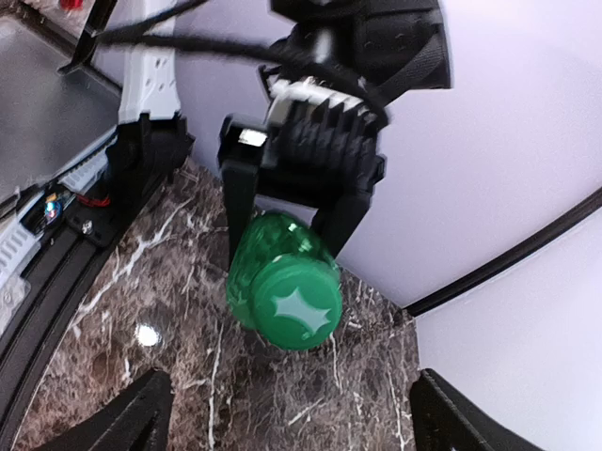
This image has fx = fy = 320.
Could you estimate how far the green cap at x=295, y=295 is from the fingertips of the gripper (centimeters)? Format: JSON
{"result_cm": 3.1}
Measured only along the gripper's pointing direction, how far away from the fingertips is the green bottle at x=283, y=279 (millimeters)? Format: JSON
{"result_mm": 19}
